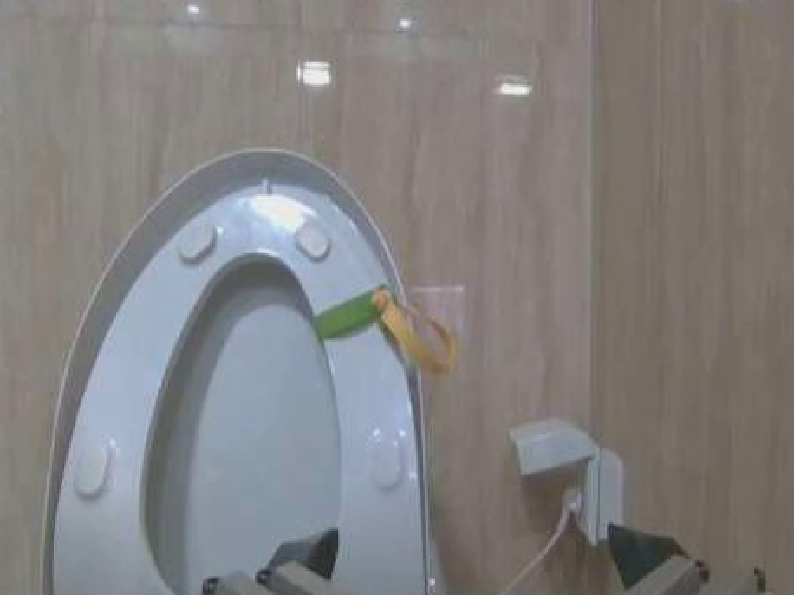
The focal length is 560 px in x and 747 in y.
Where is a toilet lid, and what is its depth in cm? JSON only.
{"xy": [224, 434], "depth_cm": 63.3}
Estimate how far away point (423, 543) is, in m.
0.564
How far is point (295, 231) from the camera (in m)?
0.629
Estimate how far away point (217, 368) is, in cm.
63.6
